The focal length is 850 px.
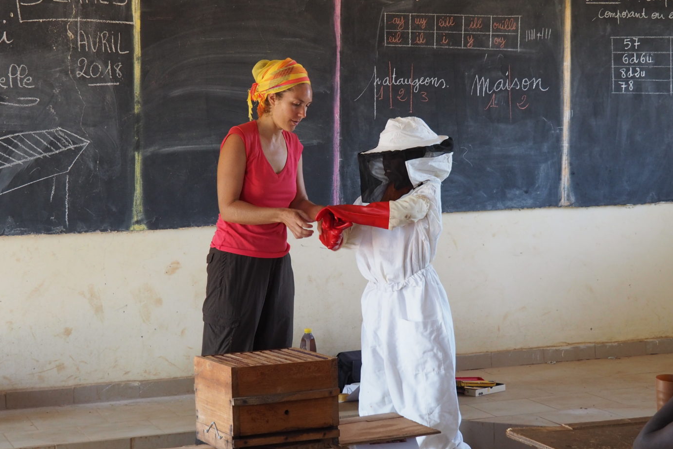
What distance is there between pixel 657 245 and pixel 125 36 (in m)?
3.50

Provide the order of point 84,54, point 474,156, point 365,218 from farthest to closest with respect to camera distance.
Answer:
point 474,156 > point 84,54 > point 365,218

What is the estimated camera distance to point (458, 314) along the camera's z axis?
504cm

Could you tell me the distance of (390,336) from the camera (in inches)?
138

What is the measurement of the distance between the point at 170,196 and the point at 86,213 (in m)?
0.43

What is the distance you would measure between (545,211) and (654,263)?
2.86 feet

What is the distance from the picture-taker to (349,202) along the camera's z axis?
4.81m

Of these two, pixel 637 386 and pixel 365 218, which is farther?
pixel 637 386

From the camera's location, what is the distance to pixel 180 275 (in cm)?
448

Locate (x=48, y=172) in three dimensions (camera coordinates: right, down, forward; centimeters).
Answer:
(-143, -26, 420)

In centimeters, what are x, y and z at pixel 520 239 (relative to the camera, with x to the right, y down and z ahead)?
(111, 9, 515)

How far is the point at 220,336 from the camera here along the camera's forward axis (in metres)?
3.07

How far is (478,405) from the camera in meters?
4.27

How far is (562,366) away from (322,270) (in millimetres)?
1603

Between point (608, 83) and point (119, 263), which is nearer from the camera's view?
point (119, 263)

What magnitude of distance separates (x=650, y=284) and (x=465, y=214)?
1.39 metres

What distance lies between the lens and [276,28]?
4536 mm

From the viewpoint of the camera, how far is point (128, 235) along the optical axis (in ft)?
14.3

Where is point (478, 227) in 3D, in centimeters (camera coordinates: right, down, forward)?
(84, 2, 505)

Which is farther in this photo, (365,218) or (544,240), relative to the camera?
(544,240)

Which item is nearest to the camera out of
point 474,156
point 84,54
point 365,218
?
point 365,218

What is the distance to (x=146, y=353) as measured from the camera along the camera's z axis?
4453 millimetres

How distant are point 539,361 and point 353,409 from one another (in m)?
1.52
